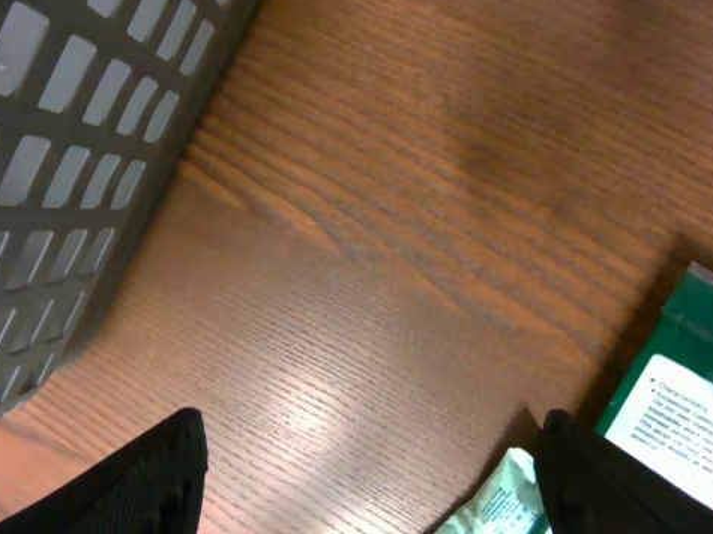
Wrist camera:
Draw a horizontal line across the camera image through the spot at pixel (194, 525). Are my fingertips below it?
no
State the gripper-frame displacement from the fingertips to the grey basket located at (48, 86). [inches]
4.0 inches left, 2.2 inches up and 3.7 inches forward
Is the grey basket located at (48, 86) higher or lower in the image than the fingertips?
higher
